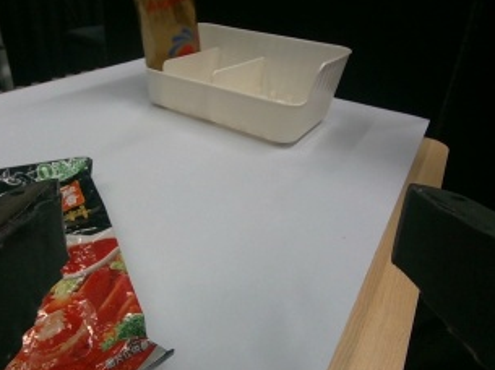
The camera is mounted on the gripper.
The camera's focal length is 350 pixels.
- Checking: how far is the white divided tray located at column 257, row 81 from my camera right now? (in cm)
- I'd say 49.3 cm.
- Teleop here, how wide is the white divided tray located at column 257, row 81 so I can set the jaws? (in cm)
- 20.9 cm wide.
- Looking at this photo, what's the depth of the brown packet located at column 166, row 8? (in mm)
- I'd estimate 433 mm.
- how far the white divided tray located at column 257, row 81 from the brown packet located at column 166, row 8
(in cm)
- Roughly 15.4 cm in a straight line.
